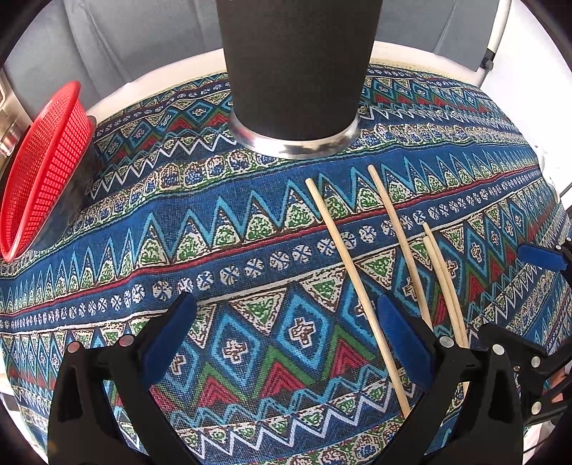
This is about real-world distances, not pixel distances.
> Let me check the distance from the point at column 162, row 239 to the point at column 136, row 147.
11.9 centimetres
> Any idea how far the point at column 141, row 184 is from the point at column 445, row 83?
47.4 centimetres
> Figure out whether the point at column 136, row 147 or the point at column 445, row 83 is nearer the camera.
the point at column 136, row 147
